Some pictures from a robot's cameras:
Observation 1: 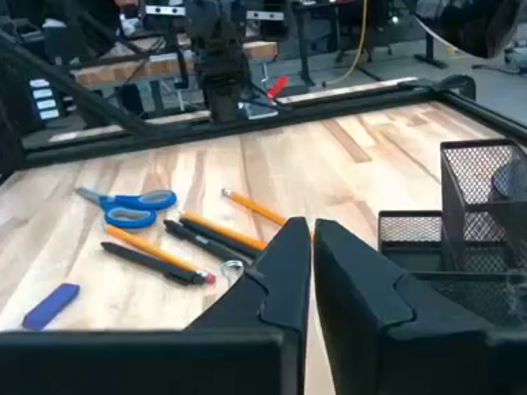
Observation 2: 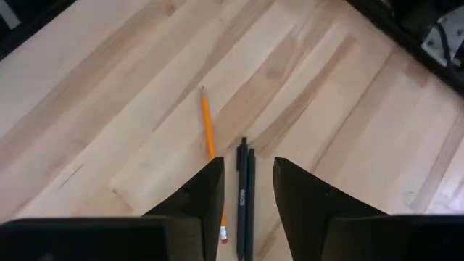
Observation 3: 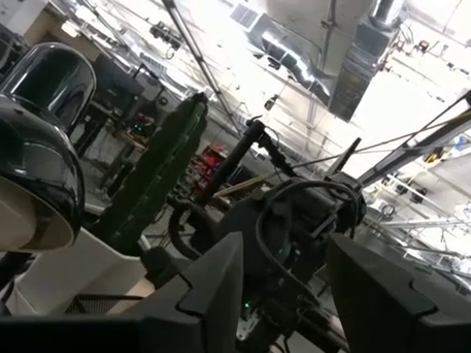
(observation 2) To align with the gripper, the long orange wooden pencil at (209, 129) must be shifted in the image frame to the right.
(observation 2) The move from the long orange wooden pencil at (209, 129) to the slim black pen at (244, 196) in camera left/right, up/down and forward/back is 4.3 centimeters right, 7.9 centimeters down and 1.3 centimeters back.
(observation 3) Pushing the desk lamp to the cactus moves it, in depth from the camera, farther
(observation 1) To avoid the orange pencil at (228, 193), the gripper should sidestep right.
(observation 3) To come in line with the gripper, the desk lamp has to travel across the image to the right.
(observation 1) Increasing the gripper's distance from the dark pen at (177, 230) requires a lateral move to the right.
